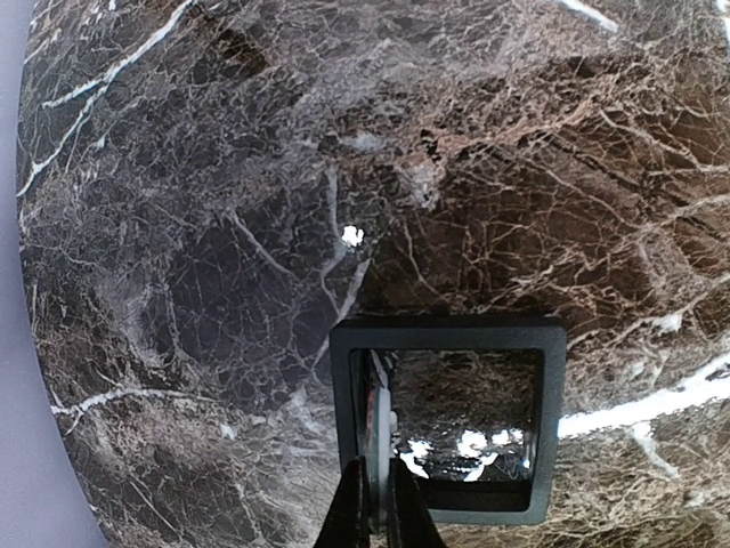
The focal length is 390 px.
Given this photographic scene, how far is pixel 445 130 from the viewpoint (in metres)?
0.119

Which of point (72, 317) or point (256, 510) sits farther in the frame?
point (72, 317)

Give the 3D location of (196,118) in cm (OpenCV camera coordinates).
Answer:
(-7.0, -6.6, 14.9)

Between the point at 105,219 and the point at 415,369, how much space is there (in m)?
0.168

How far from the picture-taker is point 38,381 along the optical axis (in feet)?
0.714

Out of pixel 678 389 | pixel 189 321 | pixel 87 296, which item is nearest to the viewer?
pixel 678 389

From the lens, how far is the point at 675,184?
0.316ft

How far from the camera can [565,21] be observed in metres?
0.102

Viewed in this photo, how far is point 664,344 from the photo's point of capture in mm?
102

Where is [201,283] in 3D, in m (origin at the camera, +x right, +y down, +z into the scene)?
(-0.066, 0.005, 0.154)

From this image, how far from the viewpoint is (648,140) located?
0.098m

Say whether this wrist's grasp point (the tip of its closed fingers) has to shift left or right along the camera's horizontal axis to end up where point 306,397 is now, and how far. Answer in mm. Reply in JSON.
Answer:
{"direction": "left", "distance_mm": 23}

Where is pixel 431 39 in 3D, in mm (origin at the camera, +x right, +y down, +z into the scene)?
(25, -80, 117)

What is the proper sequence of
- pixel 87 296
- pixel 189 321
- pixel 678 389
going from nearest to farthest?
pixel 678 389, pixel 189 321, pixel 87 296

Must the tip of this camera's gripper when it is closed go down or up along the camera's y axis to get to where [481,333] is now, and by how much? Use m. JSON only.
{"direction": "up", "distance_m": 0.037}

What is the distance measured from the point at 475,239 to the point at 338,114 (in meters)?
0.063

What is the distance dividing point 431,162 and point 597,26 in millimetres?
79

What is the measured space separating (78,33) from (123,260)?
0.551 feet

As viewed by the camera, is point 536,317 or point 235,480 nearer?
point 536,317

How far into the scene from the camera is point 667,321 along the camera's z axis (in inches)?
3.97

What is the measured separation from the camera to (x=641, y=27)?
0.304 feet

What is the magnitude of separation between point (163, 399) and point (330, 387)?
93 mm

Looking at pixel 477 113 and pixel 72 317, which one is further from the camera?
pixel 72 317

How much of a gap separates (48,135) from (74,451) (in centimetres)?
22.2

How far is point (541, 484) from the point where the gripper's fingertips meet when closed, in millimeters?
54

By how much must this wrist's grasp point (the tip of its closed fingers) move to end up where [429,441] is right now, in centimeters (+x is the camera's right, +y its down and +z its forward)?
(2.2, 0.5, 3.5)

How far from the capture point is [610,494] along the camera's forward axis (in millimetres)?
109
